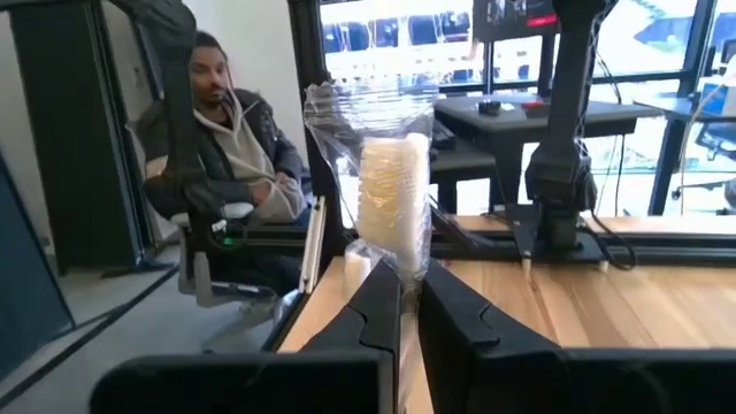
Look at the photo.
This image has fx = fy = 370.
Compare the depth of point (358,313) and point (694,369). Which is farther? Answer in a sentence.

Point (358,313) is further.

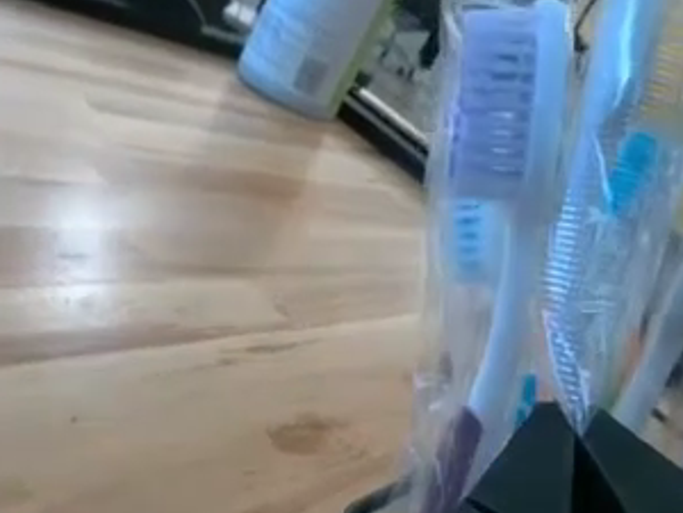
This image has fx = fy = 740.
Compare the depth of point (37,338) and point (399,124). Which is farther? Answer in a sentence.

Point (399,124) is further.

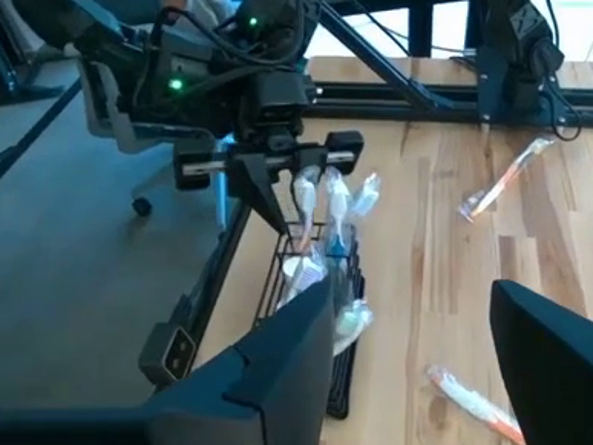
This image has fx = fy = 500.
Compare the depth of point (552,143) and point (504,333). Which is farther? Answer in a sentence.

Point (552,143) is further.

